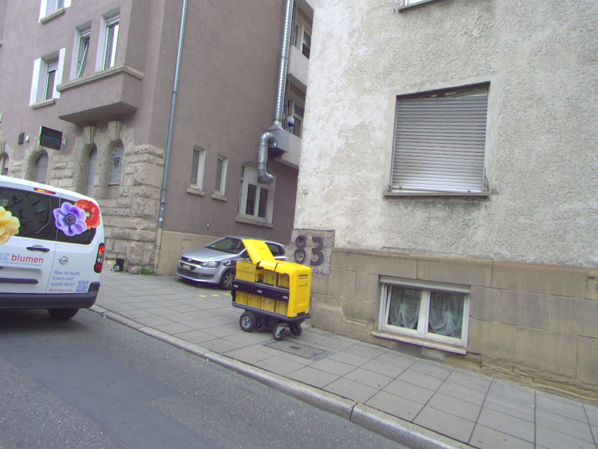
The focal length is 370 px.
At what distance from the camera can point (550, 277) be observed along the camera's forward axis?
4.78 m

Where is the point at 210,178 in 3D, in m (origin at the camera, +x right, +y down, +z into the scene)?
(-2.84, -1.42, 12.01)

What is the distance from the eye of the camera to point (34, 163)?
47.7ft

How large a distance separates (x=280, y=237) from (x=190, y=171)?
512cm

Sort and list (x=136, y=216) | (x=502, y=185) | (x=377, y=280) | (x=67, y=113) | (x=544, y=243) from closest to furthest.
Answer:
(x=544, y=243) → (x=502, y=185) → (x=377, y=280) → (x=136, y=216) → (x=67, y=113)

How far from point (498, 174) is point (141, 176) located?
28.3 ft

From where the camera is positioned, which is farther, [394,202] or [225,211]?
[225,211]

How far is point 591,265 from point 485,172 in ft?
5.94

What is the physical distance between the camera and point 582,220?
15.5 ft

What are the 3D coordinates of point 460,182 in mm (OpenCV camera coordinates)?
(2535, -642, 5728)

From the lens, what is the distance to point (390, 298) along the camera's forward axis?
6263 mm

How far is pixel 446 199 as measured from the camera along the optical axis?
5.70m

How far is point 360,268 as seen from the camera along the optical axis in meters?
6.31

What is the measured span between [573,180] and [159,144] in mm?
9570

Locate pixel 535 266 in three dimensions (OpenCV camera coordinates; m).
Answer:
(3.26, 0.56, 4.95)

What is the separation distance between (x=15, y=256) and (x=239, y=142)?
932 cm

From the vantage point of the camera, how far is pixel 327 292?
659cm

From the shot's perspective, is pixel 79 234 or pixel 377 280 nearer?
pixel 79 234

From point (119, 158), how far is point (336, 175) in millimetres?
7600

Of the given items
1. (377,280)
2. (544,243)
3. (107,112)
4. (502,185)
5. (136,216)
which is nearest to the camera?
(544,243)

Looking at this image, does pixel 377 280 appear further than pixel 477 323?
Yes

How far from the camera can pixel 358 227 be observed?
6508 millimetres

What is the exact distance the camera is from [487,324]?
5142 millimetres
